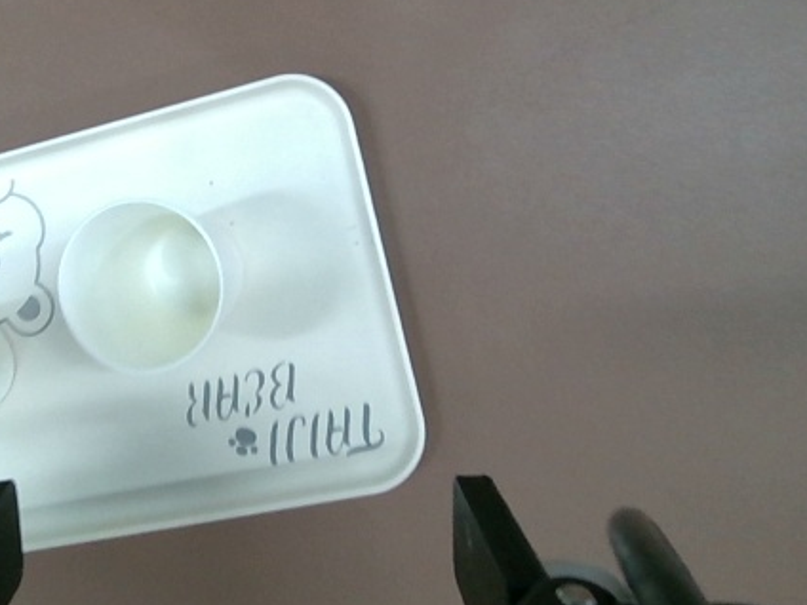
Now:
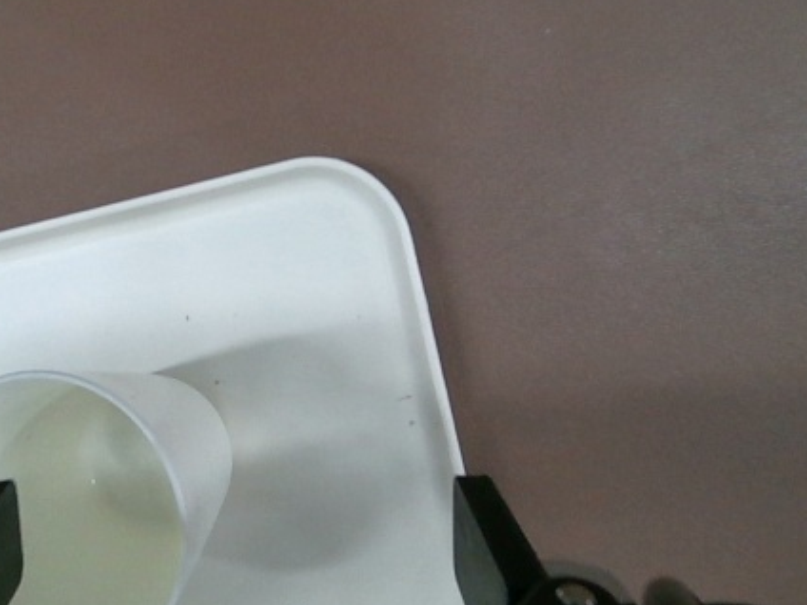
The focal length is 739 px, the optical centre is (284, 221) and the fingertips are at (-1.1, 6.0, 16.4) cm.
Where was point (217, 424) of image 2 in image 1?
[234, 250]
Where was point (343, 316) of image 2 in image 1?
[311, 178]
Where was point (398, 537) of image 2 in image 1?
[348, 316]
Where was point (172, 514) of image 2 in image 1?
[205, 305]
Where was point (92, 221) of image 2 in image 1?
[144, 122]
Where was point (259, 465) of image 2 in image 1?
[260, 274]
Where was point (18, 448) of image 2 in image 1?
[111, 261]
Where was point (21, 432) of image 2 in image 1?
[112, 251]
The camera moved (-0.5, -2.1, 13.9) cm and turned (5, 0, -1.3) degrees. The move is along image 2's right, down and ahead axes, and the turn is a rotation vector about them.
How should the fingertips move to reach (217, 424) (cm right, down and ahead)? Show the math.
Match in image 1: (234, 250)
Lens distortion: small
Corrected for the turn = (234, 250) rotated by (-5, 0, 1.3) degrees = (232, 314)
Disparity in y = 314 - 424 = -110 px
Pixels from centre = 314 - 221 = 93 px
Depth = (focal length * move down - pixels from centre * move ahead) / disparity = (739 * (-2.1) - 93 * 13.9) / (-110) = (-1551.9 - 1292.7) / (-110) = -2844.6 / (-110) = 25.9 cm
Right of the camera = (x - centre x) * depth / focal length = (217 - 284) * 25.9 / 739 = -2.3 cm
Down from the camera = (y - centre y) * depth / focal length = (424 - 221) * 25.9 / 739 = 7.1 cm
From the fingertips = (right, down, depth) - fingertips = (-2.3, 7.1, 25.9) - (-1.1, 6.0, 16.4) = (-1.2, 1.1, 9.5) cm
Would closing now pinch that exact spot? no
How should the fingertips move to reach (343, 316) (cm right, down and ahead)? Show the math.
Match in image 1: (311, 178)
Lens distortion: small
Corrected for the turn = (311, 178) rotated by (-5, 0, 1.3) degrees = (311, 243)
Disparity in y = 243 - 316 = -73 px
Pixels from centre = 243 - 221 = 22 px
Depth = (focal length * move down - pixels from centre * move ahead) / disparity = (739 * (-2.1) - 22 * 13.9) / (-73) = (-1551.9 - 305.8) / (-73) = -1857.7 / (-73) = 25.4 cm
Right of the camera = (x - centre x) * depth / focal length = (343 - 284) * 25.4 / 739 = 2.0 cm
Down from the camera = (y - centre y) * depth / focal length = (316 - 221) * 25.4 / 739 = 3.3 cm
From the fingertips = (right, down, depth) - fingertips = (2.0, 3.3, 25.4) - (-1.1, 6.0, 16.4) = (3.1, -2.7, 9.0) cm
Would closing now pinch that exact spot? no
